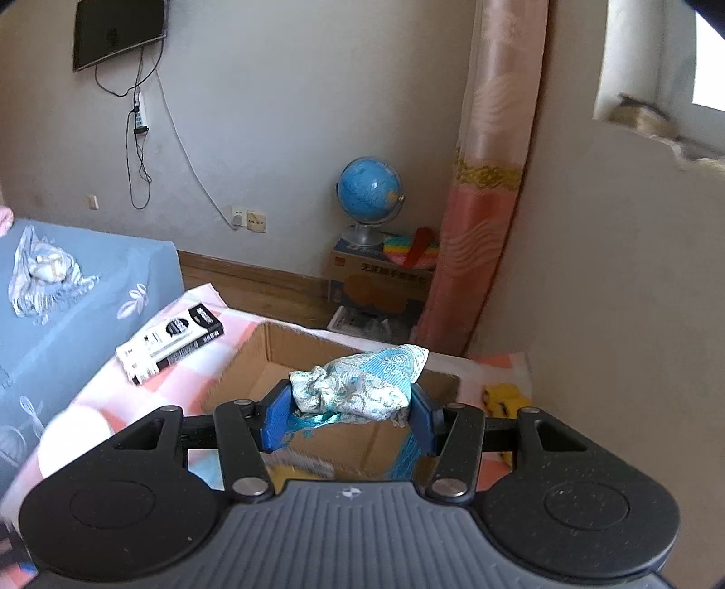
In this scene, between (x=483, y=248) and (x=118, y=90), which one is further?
(x=118, y=90)

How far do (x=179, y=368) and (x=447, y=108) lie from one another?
1.02 meters

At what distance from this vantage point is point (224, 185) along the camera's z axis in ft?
4.09

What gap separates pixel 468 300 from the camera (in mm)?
828

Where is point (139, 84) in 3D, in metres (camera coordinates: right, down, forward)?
(-0.942, -0.995, 1.008)

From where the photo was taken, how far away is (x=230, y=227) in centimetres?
136.2

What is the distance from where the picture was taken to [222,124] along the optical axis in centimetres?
108.8

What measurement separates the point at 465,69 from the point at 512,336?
2.725 ft

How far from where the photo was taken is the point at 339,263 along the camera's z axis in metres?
1.06

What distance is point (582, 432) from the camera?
259 mm

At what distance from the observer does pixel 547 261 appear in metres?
0.46

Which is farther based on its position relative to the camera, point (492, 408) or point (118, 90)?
point (118, 90)

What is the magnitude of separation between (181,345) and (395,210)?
30.94 inches

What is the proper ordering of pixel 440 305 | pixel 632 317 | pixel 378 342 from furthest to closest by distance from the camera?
1. pixel 440 305
2. pixel 378 342
3. pixel 632 317

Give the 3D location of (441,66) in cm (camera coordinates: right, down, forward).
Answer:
(27.2, -75.8, 82.2)

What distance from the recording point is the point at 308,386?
124mm

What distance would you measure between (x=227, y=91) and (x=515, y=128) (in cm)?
101.9

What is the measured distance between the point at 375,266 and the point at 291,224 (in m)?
0.46

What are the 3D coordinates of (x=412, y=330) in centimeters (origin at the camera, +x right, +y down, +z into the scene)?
(19.4, 6.6, 110.8)

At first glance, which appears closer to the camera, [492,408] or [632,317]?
[632,317]

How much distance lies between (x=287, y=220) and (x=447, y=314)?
748 mm

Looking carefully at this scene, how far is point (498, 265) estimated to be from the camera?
0.77m

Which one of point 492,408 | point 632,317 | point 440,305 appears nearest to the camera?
point 632,317
